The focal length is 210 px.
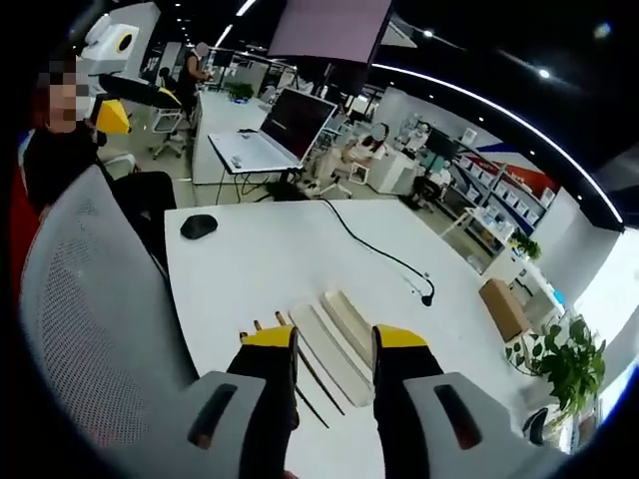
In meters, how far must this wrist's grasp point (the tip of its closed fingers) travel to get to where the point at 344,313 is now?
0.32

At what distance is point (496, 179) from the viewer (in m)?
3.85

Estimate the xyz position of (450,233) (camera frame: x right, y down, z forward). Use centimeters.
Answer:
(227.7, -0.3, 354.5)

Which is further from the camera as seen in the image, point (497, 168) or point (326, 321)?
point (497, 168)

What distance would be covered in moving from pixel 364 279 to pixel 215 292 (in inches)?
14.77

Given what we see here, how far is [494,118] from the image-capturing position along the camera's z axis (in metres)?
3.67

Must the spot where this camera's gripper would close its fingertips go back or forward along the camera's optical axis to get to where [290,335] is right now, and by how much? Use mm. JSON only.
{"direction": "back", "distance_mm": 33}

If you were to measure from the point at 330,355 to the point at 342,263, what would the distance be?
27.3 cm

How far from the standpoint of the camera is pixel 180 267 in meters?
0.35

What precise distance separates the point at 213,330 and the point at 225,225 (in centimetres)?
29.6

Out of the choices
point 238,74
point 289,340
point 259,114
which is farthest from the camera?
point 238,74

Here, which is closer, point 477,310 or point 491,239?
point 477,310

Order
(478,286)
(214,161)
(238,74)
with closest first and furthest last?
(478,286)
(214,161)
(238,74)

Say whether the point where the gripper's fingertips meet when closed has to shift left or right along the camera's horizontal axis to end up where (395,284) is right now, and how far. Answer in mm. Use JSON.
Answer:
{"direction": "right", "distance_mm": 181}

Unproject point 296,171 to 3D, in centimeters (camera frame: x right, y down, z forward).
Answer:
(-11.5, -20.9, 68.4)

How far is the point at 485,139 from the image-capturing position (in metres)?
4.25

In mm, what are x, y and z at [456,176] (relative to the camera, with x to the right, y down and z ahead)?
(3342, -1511, 4736)

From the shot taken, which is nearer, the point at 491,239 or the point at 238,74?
the point at 238,74

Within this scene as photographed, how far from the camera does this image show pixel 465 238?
3.73m

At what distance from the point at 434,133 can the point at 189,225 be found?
4.36 m

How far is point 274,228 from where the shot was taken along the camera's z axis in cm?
58.0

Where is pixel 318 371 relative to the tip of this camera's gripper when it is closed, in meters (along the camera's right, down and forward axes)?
(-0.033, 0.187, 0.184)

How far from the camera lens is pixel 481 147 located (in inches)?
172.22

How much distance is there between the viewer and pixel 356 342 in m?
0.38

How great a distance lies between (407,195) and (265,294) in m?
4.42

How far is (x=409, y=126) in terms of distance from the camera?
536.2 centimetres

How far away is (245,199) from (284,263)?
170.4 cm
